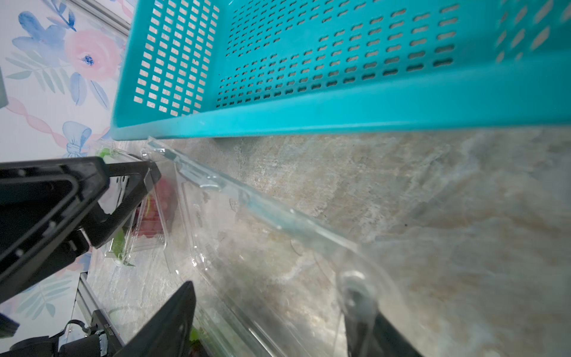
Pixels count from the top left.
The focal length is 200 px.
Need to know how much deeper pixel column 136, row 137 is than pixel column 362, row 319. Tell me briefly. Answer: My estimate is 128 millimetres.
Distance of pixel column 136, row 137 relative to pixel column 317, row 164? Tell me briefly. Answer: Approximately 187 millimetres.
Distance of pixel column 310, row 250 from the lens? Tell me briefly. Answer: Estimated at 189 millimetres.
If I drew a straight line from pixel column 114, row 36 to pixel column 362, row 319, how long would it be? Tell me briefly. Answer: Just about 928 millimetres.
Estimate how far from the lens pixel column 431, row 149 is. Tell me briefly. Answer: 146 millimetres from the camera.
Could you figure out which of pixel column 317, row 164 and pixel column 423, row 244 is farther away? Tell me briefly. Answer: pixel column 317, row 164
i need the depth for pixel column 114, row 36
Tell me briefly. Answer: Roughly 645 millimetres.
